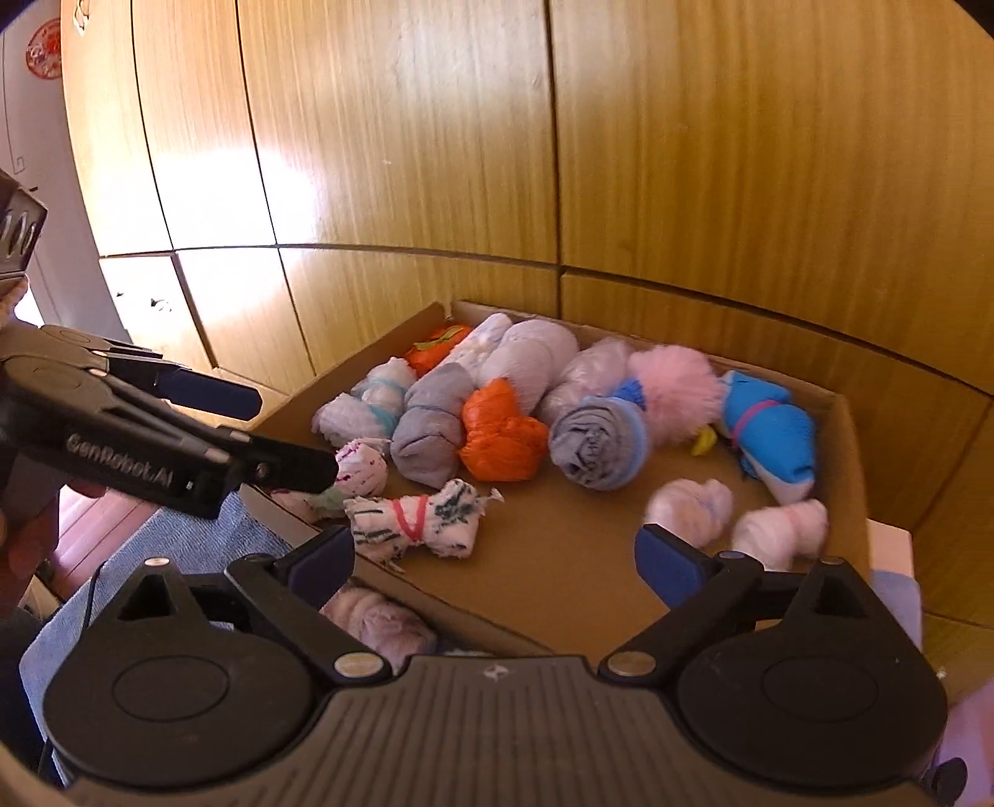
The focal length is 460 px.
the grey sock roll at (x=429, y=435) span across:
3.5 centimetres.
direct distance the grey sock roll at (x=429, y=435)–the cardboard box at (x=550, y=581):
9.8 centimetres.
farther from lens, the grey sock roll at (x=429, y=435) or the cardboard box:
The grey sock roll.
